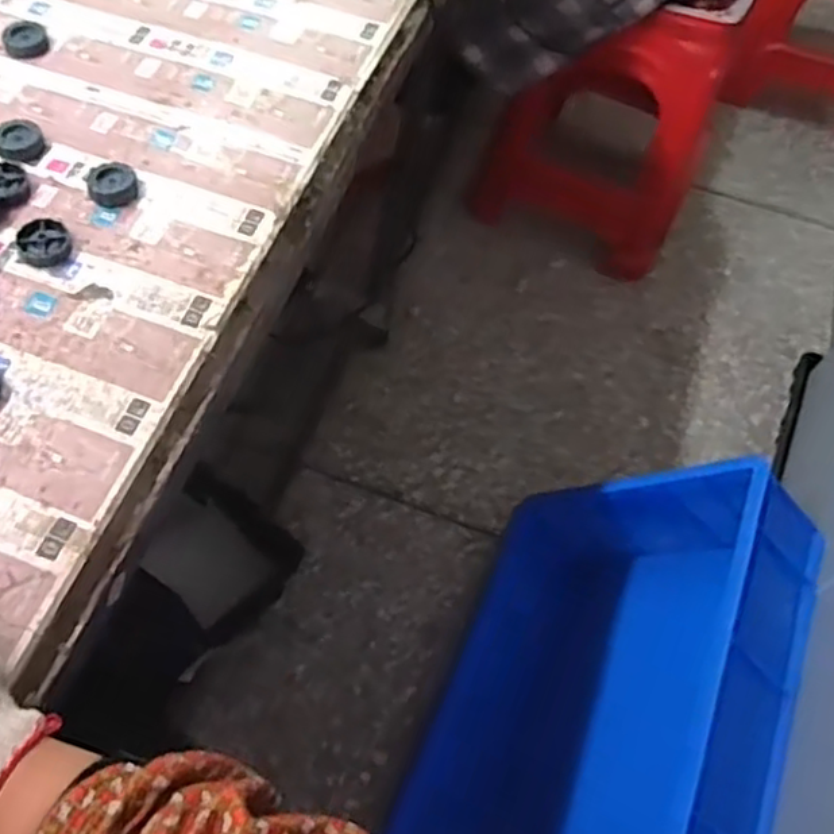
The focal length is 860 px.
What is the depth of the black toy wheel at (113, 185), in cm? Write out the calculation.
Endpoints: (86, 185), (141, 185)
True size ~ 4.3 cm
Apparent size = 141 - 86 = 55 px
Depth = focal length * true size / apparent size = 860 * 4.3 / 55 = 67.2 cm
